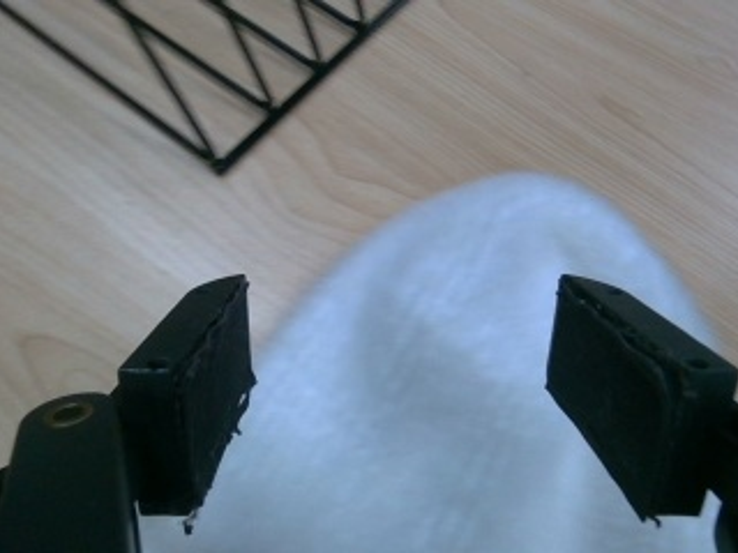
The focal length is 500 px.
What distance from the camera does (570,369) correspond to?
94mm

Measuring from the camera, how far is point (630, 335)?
7.7 cm

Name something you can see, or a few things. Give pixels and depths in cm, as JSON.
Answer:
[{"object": "white hat", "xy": [471, 381], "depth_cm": 17.7}]

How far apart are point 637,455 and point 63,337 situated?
0.561ft

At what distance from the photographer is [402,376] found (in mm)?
175

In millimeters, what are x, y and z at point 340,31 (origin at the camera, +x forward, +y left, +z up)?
(229, 13, 113)

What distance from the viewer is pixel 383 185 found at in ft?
0.664

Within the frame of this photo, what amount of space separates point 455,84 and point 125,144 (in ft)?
0.468

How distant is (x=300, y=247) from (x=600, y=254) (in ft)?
0.389

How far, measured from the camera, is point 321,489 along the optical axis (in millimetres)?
159

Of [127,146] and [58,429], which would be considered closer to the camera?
[58,429]

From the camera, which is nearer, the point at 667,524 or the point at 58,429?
the point at 58,429

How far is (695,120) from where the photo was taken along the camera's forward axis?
231mm

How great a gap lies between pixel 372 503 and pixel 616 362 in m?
0.106

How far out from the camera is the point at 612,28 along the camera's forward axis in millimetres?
248

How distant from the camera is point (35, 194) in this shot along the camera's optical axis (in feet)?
0.608

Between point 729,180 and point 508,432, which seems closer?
point 508,432

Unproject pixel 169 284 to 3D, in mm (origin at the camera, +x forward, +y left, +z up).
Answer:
(178, 72, -3)
